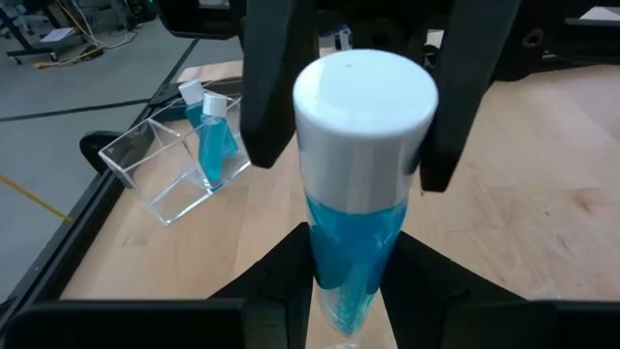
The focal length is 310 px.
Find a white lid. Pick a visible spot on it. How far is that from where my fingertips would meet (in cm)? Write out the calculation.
Where the fingertips would meet: at (341, 232), depth ~ 11.0 cm
White lid: at (216, 101), depth ~ 29.6 cm
Ahead = object depth - fingertip depth = 29.6 - 11.0 = 18.6 cm
Right of the fingertips ~ -10.1 cm
Down from the fingertips ~ -9.1 cm
Straight-line distance = sqrt(ahead**2 + right**2 + down**2) = sqrt(18.6**2 + (-10.1)**2 + (-9.1)**2) = 23.0 cm
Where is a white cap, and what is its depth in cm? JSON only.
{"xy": [364, 92], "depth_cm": 5.5}
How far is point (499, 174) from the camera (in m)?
0.295
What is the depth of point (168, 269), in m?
0.277
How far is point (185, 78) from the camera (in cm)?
54.3
